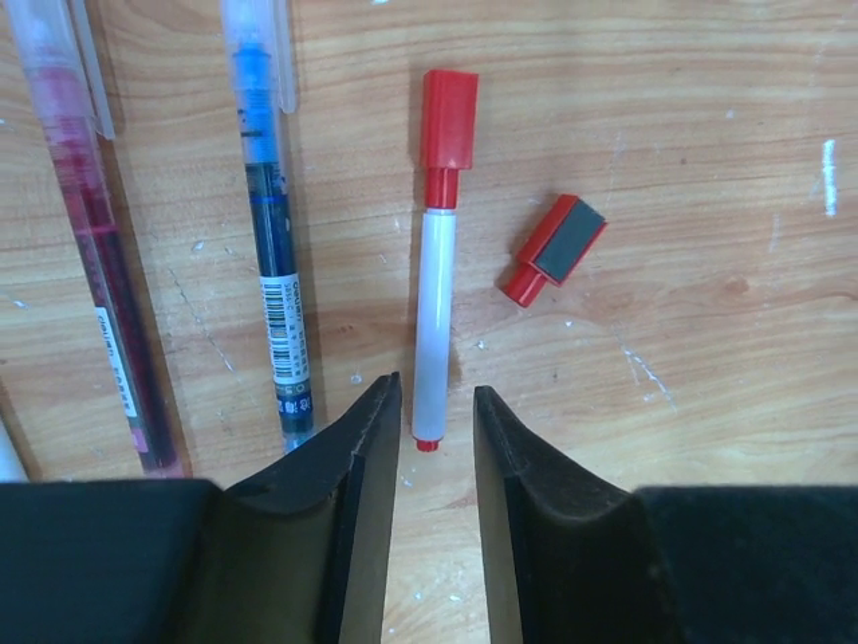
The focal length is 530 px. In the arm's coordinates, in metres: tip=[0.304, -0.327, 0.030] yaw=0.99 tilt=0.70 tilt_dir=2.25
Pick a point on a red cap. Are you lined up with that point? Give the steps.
Red cap: at (448, 90)
Spot straight below the gripper: (430, 385)
Offset right in the picture ≈ 0.001 m
Offset up in the picture ≈ 0.080 m
Picture right, in the arm's axes = (cos(yaw), sin(yaw)) = (cos(0.99), sin(0.99)) = (0.549, 0.836)
Picture up, in the arm's axes = (-sin(yaw), cos(yaw)) = (-0.836, 0.549)
Move = offset right × picture right + offset up × picture up = 0.001 × (0.549, 0.836) + 0.080 × (-0.836, 0.549) = (-0.066, 0.045) m
Goal = tip + move = (0.304, -0.327) + (-0.066, 0.045) = (0.238, -0.282) m
Distance to move = √((-0.066)² + 0.045²) = 0.080 m
Lined up (within 0.02 m)? 0.080 ≥ 0.02, so no
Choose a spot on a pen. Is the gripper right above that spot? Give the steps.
Pen: at (48, 27)
Spot straight below the gripper: (430, 385)
Offset right in the picture ≈ -0.086 m
Offset up in the picture ≈ 0.087 m
Picture right, in the arm's axes = (cos(yaw), sin(yaw)) = (cos(0.99), sin(0.99)) = (0.549, 0.836)
Picture up, in the arm's axes = (-sin(yaw), cos(yaw)) = (-0.836, 0.549)
Move = offset right × picture right + offset up × picture up = -0.086 × (0.549, 0.836) + 0.087 × (-0.836, 0.549) = (-0.120, -0.024) m
Goal = tip + move = (0.304, -0.327) + (-0.120, -0.024) = (0.184, -0.351) m
Distance to move = √((-0.120)² + (-0.024)²) = 0.122 m
Lined up (within 0.02 m)? 0.122 ≥ 0.02, so no
